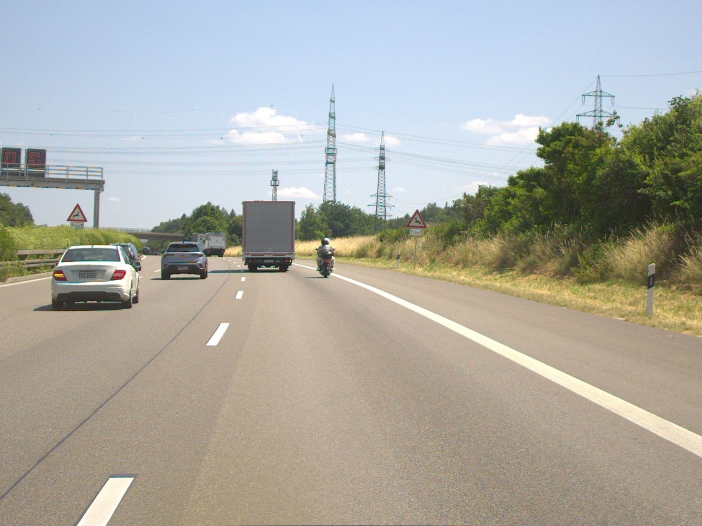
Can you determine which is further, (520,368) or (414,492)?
(520,368)

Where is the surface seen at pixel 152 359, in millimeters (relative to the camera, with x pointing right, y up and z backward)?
(-2513, -1205, -18958)

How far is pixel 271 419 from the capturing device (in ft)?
41.8

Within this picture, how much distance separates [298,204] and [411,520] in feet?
213

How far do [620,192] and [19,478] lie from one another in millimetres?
47535

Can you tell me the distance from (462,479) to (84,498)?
95.2 inches

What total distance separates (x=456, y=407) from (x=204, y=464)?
4.00 metres

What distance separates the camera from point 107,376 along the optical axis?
1678 cm

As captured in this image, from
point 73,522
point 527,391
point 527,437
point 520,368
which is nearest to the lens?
point 73,522

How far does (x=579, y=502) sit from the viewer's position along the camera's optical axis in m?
8.71

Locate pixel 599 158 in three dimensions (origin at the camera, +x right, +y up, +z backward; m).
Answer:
(9.46, 3.96, -57.46)

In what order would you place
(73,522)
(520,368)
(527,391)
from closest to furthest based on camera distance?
1. (73,522)
2. (527,391)
3. (520,368)

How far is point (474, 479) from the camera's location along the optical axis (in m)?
9.69

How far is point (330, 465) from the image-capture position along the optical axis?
33.8 feet

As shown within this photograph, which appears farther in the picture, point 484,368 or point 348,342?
point 348,342

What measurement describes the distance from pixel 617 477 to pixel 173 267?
48973 millimetres

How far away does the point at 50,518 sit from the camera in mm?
8279

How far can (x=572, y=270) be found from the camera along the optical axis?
51592 mm

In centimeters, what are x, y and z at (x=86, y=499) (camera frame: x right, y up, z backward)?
(-156, -139, -886)

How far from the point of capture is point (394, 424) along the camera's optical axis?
12.4m

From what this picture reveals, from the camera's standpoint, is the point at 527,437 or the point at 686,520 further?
the point at 527,437

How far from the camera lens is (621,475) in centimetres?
982

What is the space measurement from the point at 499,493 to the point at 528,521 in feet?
3.09
